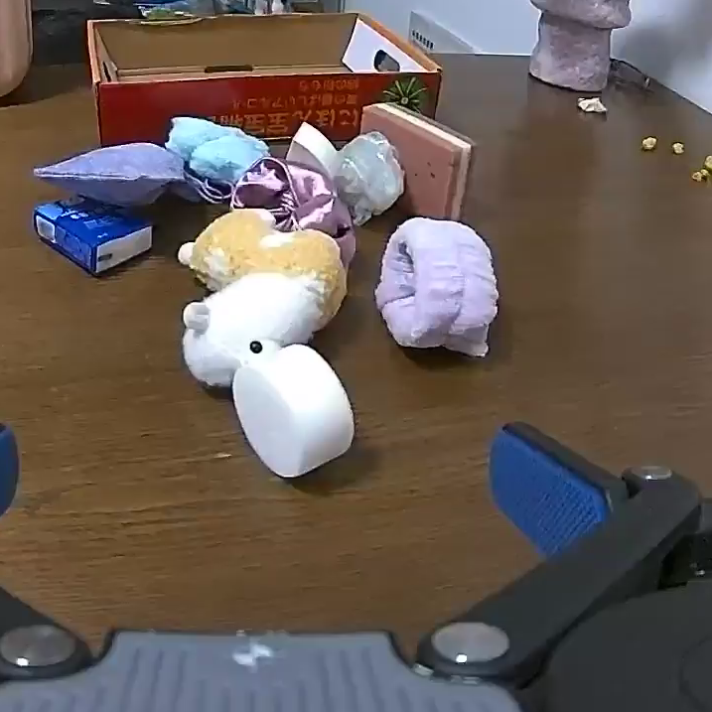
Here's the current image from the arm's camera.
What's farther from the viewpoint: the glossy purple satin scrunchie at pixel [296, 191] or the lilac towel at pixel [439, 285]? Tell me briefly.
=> I think the glossy purple satin scrunchie.
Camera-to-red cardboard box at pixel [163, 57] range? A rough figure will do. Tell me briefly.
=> It's 85 cm away.
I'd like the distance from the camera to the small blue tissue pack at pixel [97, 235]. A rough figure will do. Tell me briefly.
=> Approximately 50 cm.
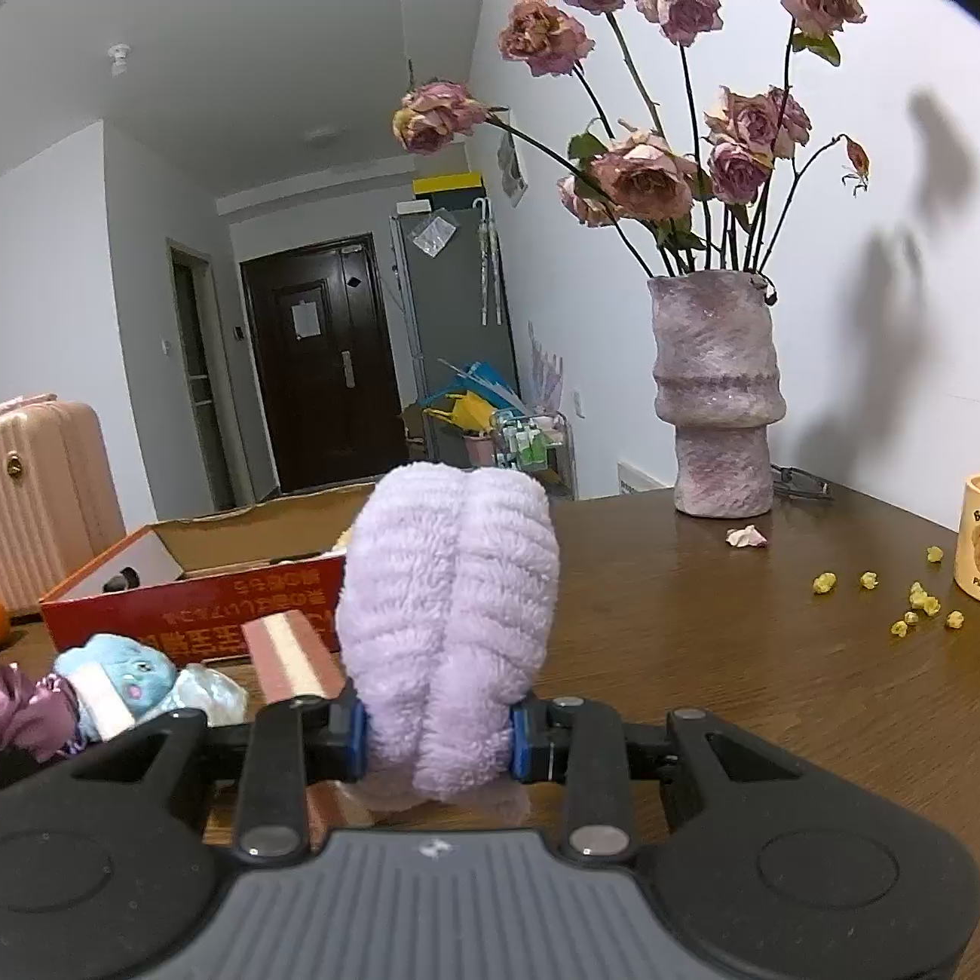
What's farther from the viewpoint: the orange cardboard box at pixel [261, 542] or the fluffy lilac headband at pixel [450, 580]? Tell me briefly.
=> I think the orange cardboard box.
